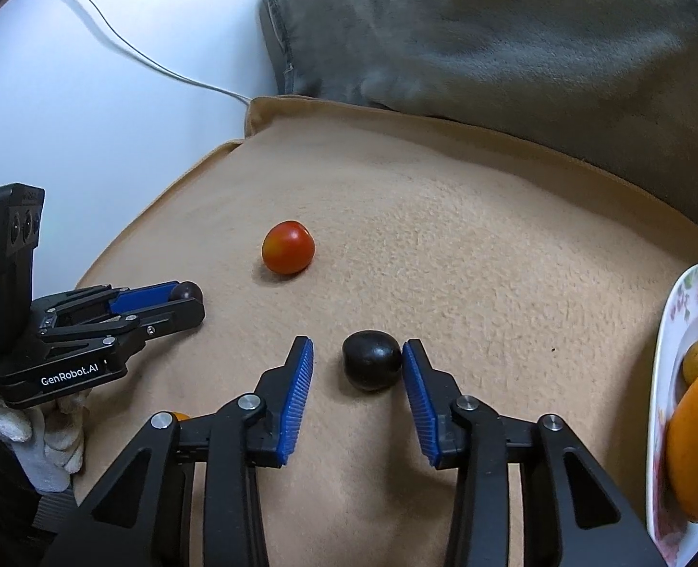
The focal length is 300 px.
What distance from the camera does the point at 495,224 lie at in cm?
15.9

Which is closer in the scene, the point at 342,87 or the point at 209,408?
the point at 209,408

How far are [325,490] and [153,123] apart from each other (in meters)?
0.363

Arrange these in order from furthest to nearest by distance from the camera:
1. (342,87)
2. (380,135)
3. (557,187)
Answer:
1. (342,87)
2. (380,135)
3. (557,187)

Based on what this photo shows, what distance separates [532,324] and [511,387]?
33mm

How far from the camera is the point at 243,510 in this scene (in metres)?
0.040

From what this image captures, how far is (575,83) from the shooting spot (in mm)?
104

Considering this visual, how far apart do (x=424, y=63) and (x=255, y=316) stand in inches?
8.52

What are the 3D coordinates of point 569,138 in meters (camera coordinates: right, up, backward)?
(0.146, 0.094, -0.138)

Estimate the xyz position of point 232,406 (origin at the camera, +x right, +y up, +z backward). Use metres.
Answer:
(-0.032, -0.034, -0.072)

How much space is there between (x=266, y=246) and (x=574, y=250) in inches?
7.10

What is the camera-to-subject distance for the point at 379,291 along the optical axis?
15.5 centimetres

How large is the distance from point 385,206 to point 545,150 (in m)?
0.127

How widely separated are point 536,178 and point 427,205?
0.084m

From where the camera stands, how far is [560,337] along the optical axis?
4.41 inches

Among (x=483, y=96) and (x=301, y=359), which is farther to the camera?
(x=483, y=96)

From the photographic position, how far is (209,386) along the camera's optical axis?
14.4 cm

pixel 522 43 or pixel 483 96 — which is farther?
pixel 483 96

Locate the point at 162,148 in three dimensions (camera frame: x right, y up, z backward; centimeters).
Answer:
(-21.5, 15.3, -26.5)

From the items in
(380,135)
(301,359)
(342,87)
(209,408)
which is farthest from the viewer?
(342,87)

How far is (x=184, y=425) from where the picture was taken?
0.067 metres

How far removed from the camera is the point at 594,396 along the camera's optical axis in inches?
3.56

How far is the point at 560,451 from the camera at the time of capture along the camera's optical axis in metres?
0.050
